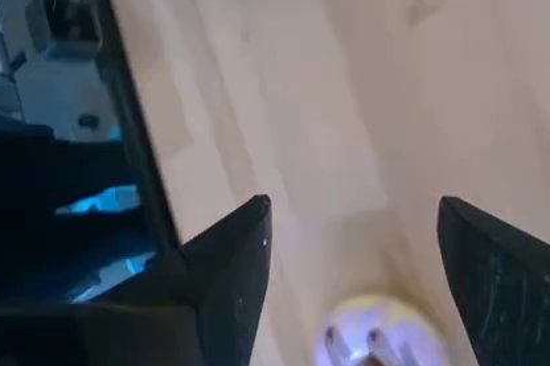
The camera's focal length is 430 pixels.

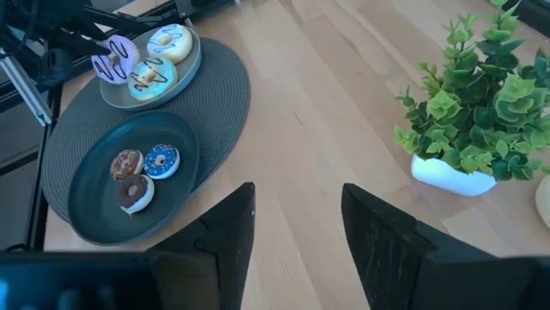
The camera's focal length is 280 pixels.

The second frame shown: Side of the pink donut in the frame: left.
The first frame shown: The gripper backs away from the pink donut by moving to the left.
